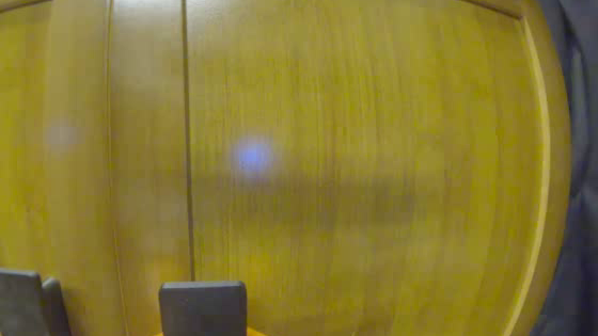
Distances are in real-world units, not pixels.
Input: How far off is pixel [310, 28] from pixel [78, 322]? Roughly is fine.
Output: About 20 centimeters apart.
Input: what's the real distance pixel [184, 202] to pixel [359, 99]
Roughly is fine.
Output: About 10 centimeters.
Input: What depth would a depth sensor at the camera report for pixel [359, 99]? Roughly is fine.
Output: It's 16 centimeters away.
Input: Estimate the distance between the camera and pixel [356, 70]. Roughly is fine.
Output: I'd say 16 centimeters.
Input: I need to know which is nearer the camera, pixel [78, 322] or pixel [441, 35].
Output: That's pixel [78, 322].
Input: How far off is pixel [335, 264] from whoever took this picture? Roughly is fine.
Output: 16 centimeters.
